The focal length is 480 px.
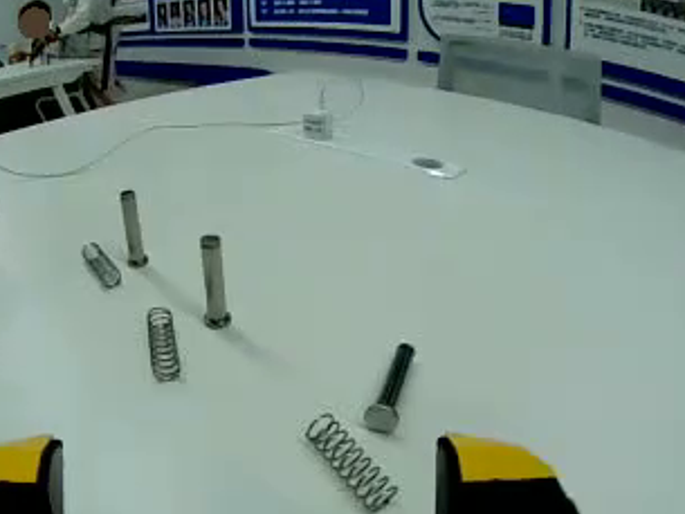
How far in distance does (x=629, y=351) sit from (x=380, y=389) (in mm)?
176

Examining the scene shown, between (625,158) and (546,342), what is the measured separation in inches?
22.95

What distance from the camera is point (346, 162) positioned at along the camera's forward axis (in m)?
0.57

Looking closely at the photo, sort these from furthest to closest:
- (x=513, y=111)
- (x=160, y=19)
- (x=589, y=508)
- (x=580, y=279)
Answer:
(x=160, y=19) → (x=513, y=111) → (x=580, y=279) → (x=589, y=508)

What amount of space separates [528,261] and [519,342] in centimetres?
11.2

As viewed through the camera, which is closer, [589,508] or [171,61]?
[589,508]

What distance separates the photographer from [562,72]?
1018 mm

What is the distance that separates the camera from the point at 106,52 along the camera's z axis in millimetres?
2191

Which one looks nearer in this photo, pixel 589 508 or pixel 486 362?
pixel 589 508

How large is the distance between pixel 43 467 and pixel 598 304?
0.35 m

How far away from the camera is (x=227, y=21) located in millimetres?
2896

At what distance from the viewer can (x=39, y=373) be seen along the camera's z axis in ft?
0.73

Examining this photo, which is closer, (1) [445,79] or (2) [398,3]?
(1) [445,79]

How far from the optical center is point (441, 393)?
0.794 feet

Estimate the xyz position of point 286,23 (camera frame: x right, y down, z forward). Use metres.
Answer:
(-0.301, -1.421, 2.632)

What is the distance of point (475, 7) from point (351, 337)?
2.17m

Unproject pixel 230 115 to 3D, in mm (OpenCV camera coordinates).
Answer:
(-191, -246, 781)

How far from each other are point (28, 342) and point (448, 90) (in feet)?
3.56

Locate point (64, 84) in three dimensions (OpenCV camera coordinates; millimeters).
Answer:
(-1413, -893, 2020)

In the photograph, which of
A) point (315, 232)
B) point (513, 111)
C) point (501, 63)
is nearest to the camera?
point (315, 232)

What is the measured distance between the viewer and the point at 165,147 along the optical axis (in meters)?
0.61

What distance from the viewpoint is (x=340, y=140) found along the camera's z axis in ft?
2.13

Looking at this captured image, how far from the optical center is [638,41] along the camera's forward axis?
1.59 metres
